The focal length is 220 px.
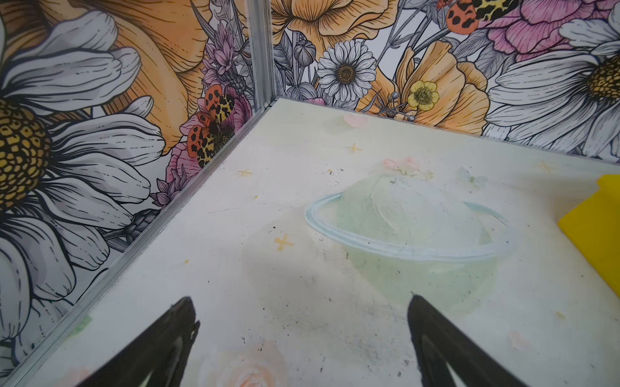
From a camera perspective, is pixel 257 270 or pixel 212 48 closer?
pixel 257 270

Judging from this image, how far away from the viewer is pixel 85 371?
0.607 feet

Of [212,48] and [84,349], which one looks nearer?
[84,349]

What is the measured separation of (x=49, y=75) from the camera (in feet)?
0.641

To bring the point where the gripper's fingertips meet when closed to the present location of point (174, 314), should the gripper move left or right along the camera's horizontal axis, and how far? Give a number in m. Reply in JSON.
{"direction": "left", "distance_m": 0.047}

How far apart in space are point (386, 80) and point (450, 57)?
11.5 centimetres

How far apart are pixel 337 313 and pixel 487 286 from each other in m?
0.170

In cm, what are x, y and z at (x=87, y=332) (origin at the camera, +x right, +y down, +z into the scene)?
(-20.0, 12.8, 20.3)

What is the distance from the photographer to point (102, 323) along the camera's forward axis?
208 millimetres

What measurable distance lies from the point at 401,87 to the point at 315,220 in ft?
1.149

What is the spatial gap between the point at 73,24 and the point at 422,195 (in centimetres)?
44.0

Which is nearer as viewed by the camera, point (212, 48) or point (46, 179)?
point (46, 179)

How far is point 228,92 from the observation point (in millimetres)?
437

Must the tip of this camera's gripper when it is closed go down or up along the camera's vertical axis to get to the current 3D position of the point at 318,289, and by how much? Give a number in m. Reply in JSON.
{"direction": "down", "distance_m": 0.052}

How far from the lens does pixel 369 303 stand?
22.5 centimetres

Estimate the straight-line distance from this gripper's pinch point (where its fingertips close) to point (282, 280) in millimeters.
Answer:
153

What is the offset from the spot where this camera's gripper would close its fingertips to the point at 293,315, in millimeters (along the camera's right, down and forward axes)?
(-8, 69, 122)

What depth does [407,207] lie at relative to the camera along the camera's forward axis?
309mm

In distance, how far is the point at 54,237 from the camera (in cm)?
22.6

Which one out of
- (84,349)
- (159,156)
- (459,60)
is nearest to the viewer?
(84,349)

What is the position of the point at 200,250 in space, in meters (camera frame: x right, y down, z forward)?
(-0.122, 0.071, 0.260)

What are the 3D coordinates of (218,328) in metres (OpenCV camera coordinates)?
(-0.080, 0.127, 0.207)

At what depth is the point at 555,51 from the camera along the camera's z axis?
348mm

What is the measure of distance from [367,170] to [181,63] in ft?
1.058

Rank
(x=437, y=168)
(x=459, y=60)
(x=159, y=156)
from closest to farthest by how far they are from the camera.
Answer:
(x=159, y=156)
(x=437, y=168)
(x=459, y=60)

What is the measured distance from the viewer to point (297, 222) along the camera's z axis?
29.0 centimetres

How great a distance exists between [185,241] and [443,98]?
52.4cm
